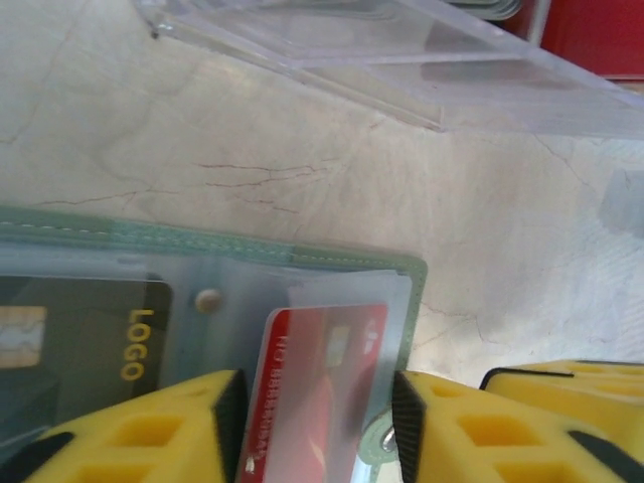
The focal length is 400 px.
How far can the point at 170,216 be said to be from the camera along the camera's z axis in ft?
0.288

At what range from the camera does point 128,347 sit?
8.2 centimetres

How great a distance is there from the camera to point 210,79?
0.282 feet

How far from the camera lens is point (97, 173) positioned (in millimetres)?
78

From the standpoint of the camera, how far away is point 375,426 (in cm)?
12.6

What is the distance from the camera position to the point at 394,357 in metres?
0.140

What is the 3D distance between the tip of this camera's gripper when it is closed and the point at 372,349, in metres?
0.031

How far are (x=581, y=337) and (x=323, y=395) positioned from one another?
21.9cm

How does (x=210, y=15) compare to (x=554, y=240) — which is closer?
(x=210, y=15)

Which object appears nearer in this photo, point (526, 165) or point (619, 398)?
point (619, 398)

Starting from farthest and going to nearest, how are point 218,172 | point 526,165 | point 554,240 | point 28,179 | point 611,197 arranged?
point 611,197 > point 554,240 > point 526,165 > point 218,172 > point 28,179

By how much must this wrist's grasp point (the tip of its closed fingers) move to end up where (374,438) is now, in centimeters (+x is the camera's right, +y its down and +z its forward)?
(1.8, 2.8, 3.4)

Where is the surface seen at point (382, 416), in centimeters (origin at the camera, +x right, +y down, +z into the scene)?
(2.2, 5.7, 12.9)

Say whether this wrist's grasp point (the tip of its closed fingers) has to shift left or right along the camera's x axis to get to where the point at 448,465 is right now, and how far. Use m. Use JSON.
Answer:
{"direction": "right", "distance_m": 0.019}

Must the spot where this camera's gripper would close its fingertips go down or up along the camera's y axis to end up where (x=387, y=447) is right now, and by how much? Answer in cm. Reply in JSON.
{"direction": "down", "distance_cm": 3.4}

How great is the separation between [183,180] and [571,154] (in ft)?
0.600

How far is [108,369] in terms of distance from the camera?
8.0 cm

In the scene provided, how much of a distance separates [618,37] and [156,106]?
8.8 cm

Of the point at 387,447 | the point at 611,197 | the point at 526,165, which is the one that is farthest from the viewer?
the point at 611,197

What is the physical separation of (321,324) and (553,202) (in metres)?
0.148

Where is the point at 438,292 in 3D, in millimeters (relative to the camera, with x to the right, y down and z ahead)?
(46, 19, 150)

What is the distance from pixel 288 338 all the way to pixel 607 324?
0.275 meters

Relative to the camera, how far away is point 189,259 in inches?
3.58

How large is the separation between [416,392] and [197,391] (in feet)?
0.140

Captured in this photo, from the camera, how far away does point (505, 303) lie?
0.182 m

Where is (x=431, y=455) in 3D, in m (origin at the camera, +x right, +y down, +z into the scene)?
(0.019, 0.035, 0.065)

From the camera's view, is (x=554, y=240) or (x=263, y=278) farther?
(x=554, y=240)
